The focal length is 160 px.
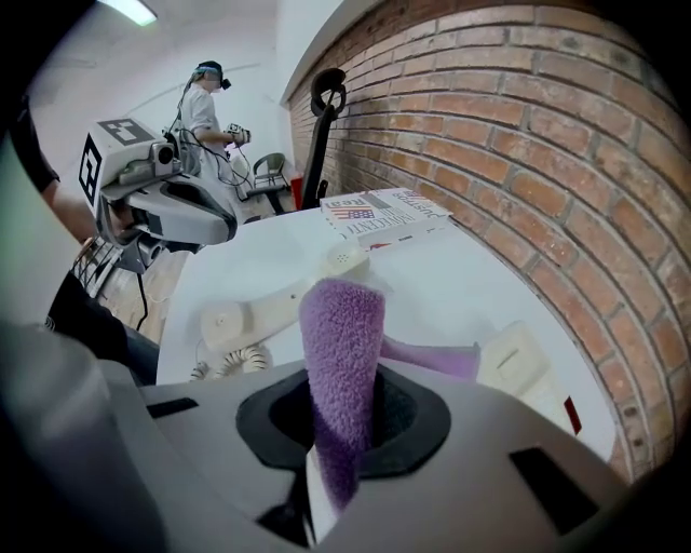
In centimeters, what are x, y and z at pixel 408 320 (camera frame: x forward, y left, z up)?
(18.5, -7.4, -5.5)

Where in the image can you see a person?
(199, 113)

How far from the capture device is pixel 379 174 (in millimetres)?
565

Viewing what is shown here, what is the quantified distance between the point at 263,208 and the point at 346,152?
1.829 meters

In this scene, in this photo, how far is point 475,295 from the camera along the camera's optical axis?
209 millimetres

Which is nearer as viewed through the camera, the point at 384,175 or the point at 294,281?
the point at 294,281

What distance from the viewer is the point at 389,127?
1.395 ft

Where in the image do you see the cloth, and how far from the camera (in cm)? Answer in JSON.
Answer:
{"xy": [343, 335], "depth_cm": 6.7}

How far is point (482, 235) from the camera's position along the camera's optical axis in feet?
0.977

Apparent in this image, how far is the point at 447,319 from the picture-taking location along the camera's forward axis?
18.5 cm

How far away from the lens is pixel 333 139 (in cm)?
82.3

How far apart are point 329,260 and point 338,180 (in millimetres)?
938

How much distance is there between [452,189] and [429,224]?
135mm

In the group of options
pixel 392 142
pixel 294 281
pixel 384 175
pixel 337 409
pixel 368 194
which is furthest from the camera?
pixel 384 175

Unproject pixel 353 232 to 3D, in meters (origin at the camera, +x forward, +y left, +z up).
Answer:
(0.246, -0.010, 0.065)

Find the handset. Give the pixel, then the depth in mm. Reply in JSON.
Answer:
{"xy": [274, 307], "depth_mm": 169}

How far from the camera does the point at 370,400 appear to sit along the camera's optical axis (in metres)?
0.064

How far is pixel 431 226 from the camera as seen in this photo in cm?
31.5

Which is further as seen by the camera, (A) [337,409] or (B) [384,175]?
(B) [384,175]

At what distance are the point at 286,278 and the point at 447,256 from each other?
277 millimetres
